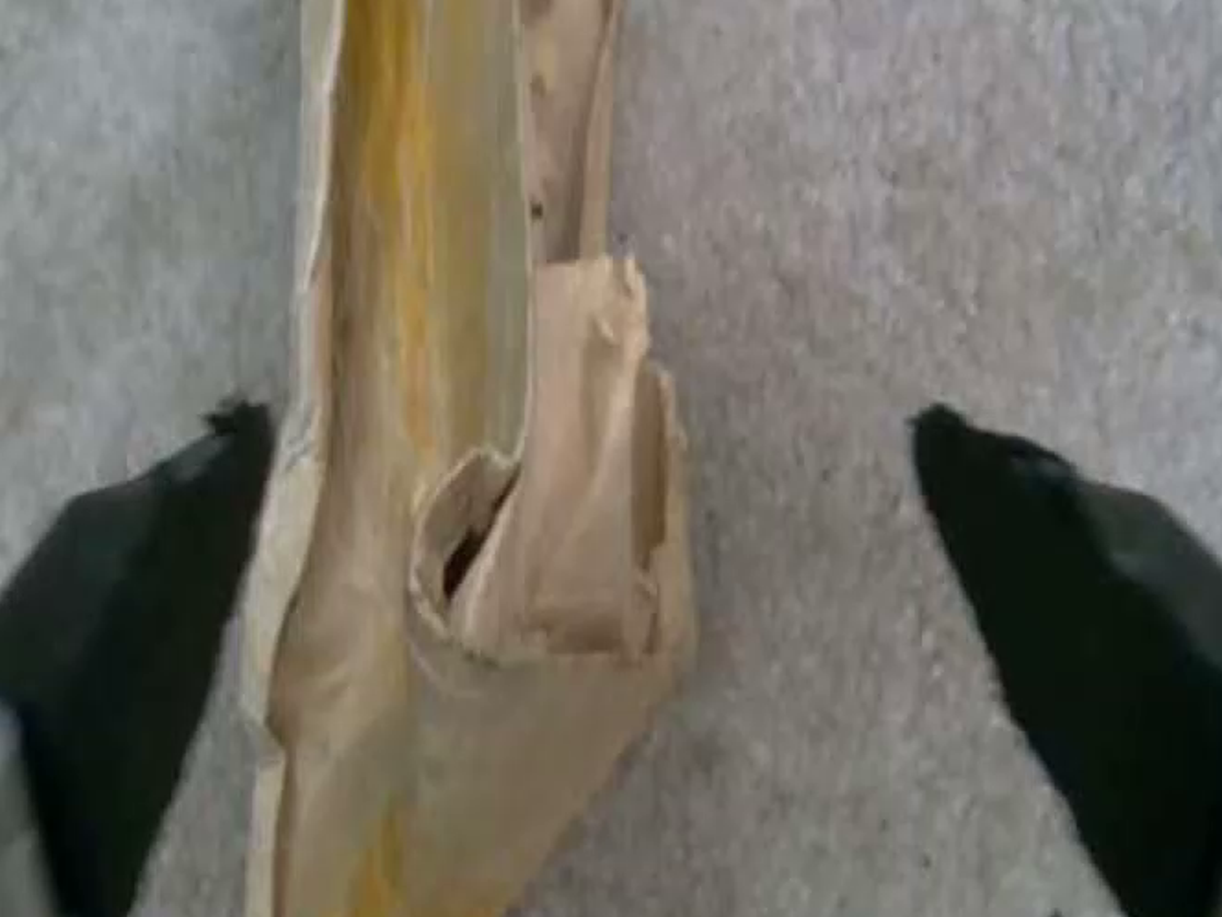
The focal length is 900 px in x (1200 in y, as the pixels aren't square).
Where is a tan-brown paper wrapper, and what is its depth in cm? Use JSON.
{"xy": [466, 610], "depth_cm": 10.5}
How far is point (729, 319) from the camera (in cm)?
16.7
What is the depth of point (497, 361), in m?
0.11
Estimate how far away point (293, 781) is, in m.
0.13
